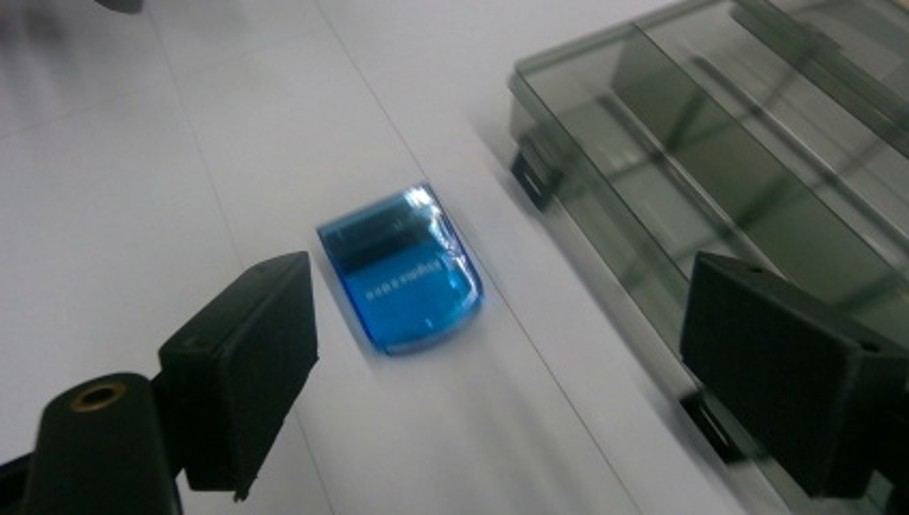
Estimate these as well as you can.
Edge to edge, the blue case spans 47 mm.
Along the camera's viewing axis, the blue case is 178 mm out.
